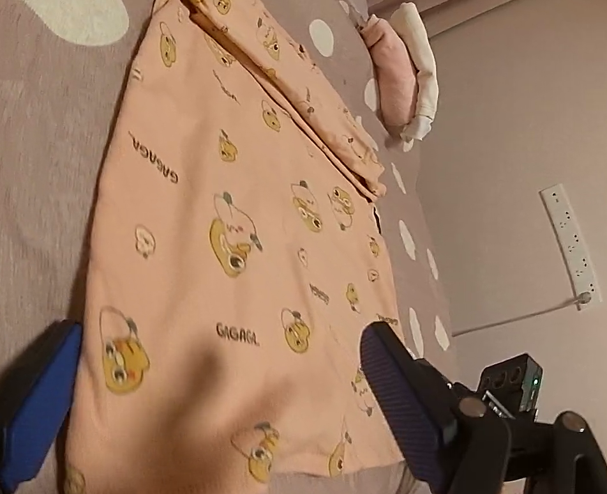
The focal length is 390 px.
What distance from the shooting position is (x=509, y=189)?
121.8 centimetres

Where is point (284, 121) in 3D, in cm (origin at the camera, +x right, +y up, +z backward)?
(-1.3, 10.3, -31.5)

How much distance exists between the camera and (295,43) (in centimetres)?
46.1

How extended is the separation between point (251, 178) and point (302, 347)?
104mm

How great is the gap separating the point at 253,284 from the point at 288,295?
0.035 meters

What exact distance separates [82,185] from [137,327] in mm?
54

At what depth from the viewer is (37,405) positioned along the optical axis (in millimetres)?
69

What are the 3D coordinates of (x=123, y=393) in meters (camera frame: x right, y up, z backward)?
(-0.054, -0.047, -0.107)

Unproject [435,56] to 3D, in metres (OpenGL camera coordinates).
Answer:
(0.614, 0.807, -1.514)

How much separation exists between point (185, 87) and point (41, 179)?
0.115 metres

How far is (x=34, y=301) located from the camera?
3.66 inches

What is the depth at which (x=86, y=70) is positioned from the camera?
0.447 feet

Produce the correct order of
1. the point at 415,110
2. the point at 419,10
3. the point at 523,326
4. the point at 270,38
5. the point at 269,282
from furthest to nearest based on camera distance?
the point at 419,10
the point at 523,326
the point at 415,110
the point at 270,38
the point at 269,282

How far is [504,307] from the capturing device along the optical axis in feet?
3.668

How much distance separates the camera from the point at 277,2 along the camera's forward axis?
0.476m

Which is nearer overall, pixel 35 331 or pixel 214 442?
pixel 35 331

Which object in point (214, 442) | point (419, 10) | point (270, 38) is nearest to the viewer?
point (214, 442)

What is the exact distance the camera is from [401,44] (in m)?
0.701

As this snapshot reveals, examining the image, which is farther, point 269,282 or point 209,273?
point 269,282

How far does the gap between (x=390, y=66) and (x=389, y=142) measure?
16.7 centimetres

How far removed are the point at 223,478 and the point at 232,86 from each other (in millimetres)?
243

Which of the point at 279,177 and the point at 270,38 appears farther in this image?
the point at 270,38

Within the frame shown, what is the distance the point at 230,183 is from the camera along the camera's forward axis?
209mm
